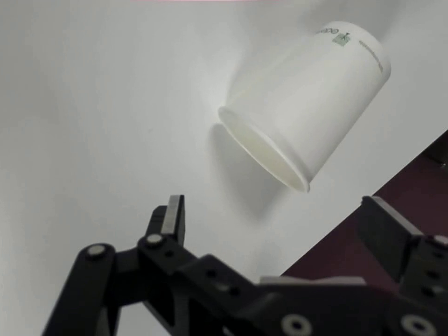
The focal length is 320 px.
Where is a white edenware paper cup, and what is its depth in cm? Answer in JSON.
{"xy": [289, 118], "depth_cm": 17.3}
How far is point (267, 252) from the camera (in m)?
0.308
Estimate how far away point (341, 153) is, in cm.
27.9
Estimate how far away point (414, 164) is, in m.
0.415
